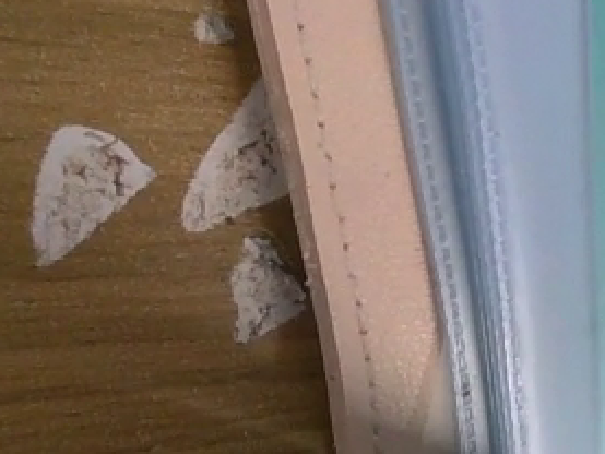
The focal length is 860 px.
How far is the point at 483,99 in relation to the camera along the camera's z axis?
8.7 centimetres

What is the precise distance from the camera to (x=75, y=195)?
0.079 meters

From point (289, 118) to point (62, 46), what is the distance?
0.021 m

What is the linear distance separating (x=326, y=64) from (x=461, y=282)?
2.7cm

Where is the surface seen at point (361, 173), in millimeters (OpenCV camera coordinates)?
(6, -5, 87)

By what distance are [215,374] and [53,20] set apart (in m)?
0.036

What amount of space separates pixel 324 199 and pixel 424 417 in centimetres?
2.7

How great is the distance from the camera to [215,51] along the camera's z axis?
3.24 inches

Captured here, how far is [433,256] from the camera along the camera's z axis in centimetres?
9.0

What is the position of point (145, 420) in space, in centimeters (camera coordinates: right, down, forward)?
(-1.5, 1.8, 8.4)

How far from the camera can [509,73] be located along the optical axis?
0.087 metres

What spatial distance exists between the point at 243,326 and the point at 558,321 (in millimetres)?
35

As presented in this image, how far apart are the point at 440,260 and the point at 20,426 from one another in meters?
0.043

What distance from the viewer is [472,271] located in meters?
0.091

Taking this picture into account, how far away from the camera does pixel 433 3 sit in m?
0.086

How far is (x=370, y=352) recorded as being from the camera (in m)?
0.090

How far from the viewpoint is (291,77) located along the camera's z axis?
8.4cm

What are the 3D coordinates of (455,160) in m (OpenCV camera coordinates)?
(0.016, -0.007, 0.089)
